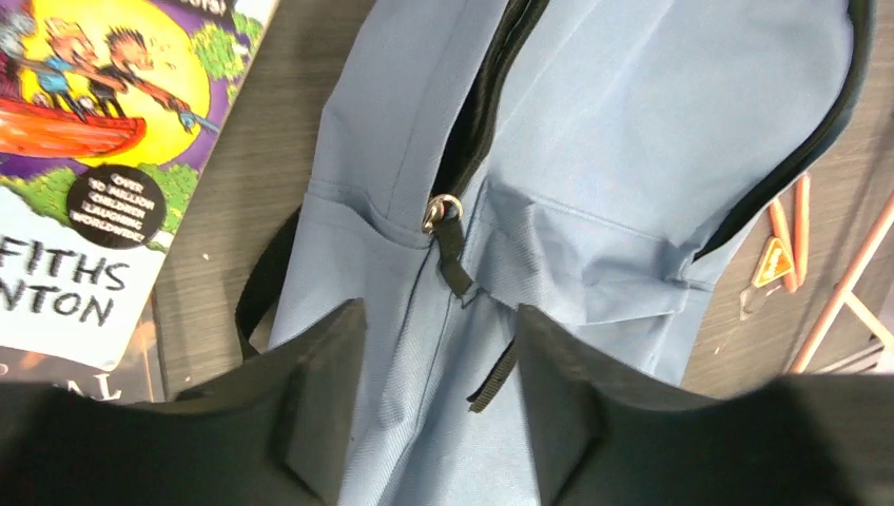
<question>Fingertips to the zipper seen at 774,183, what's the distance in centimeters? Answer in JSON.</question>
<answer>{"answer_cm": 28.5}</answer>
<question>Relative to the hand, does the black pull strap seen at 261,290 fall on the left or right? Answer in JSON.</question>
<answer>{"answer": "left"}</answer>
